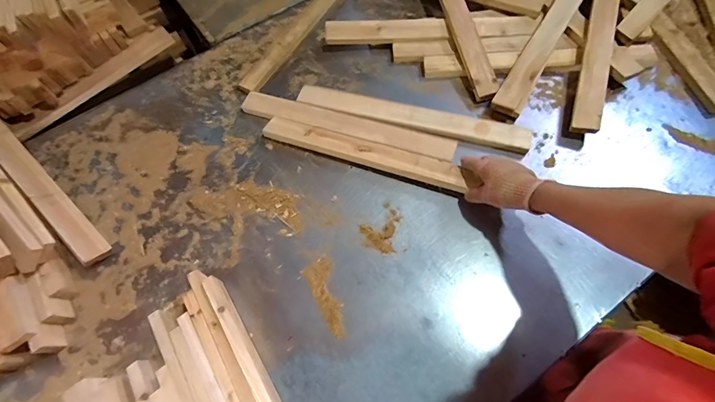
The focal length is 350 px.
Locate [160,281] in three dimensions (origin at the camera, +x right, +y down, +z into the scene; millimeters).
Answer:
(-365, 150, 659)

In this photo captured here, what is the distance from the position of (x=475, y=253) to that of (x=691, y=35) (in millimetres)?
818

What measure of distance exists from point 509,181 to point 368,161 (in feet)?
0.881

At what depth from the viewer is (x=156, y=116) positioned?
83.6 cm

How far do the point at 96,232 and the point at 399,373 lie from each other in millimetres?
625

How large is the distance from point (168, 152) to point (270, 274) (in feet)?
1.252

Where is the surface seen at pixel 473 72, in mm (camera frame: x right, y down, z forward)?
(261, -288, 791)

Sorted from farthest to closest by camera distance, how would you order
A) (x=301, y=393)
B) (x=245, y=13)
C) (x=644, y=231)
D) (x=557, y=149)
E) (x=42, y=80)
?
1. (x=245, y=13)
2. (x=42, y=80)
3. (x=557, y=149)
4. (x=301, y=393)
5. (x=644, y=231)

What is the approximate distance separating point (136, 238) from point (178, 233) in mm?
86

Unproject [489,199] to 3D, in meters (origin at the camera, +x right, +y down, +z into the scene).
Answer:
(0.221, -0.003, 0.589)

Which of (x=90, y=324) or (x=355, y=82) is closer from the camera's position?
(x=90, y=324)

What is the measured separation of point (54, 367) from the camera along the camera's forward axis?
0.603 m

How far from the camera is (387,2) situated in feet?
3.298

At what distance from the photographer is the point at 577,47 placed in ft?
2.729

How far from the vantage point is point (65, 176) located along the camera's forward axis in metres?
0.786

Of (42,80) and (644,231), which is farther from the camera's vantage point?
(42,80)

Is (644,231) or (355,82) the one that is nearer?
(644,231)

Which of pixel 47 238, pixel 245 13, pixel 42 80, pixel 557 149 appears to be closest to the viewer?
pixel 47 238

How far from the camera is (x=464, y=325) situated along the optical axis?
58.6cm

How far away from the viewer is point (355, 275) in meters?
0.634

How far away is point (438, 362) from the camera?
0.561 meters

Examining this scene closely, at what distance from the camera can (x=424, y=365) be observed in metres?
0.560

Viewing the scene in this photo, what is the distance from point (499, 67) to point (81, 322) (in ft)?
3.270
